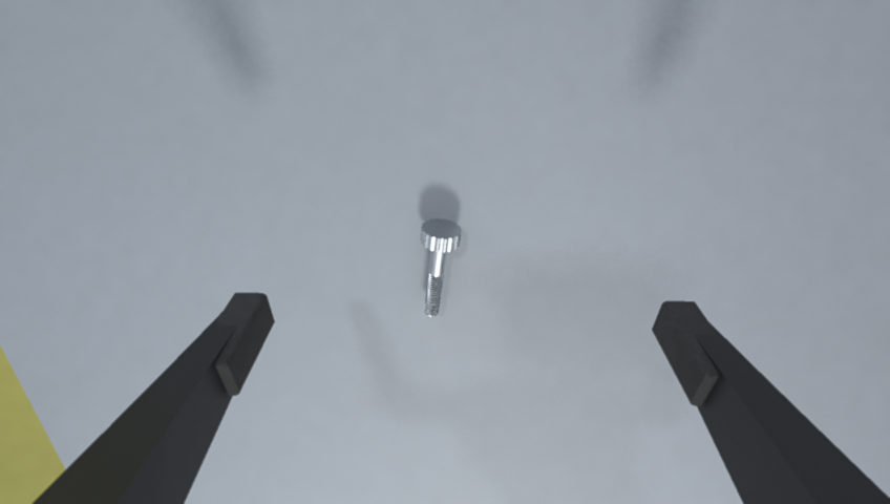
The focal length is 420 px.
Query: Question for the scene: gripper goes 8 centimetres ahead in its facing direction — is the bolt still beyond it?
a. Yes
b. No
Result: b.
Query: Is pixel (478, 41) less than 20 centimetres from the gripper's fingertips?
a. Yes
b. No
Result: a.
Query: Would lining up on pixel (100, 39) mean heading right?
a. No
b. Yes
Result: a.
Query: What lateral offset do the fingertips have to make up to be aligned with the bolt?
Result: 0.7 centimetres left
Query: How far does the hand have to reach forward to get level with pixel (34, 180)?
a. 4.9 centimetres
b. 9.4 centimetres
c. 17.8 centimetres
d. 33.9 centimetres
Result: a.
